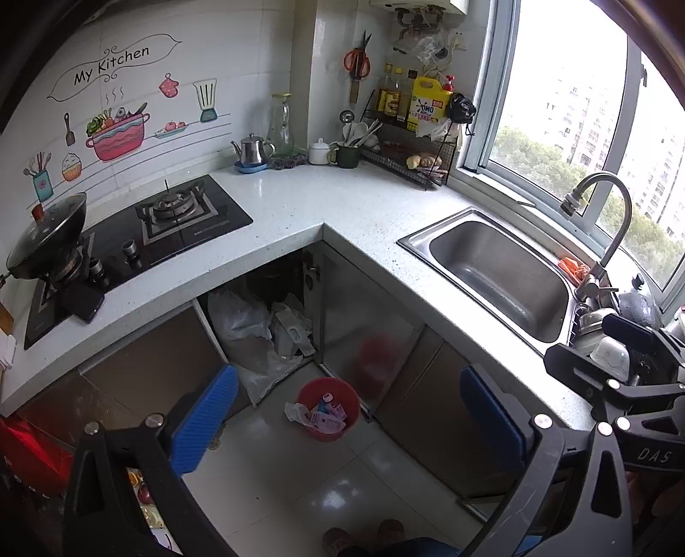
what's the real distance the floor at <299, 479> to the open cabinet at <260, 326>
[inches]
25.1 in
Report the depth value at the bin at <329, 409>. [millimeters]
959 mm
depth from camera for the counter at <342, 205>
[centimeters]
66.9 cm
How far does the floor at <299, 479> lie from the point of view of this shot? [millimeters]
819 mm
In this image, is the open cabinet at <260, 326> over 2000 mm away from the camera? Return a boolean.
false
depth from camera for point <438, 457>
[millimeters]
726 mm
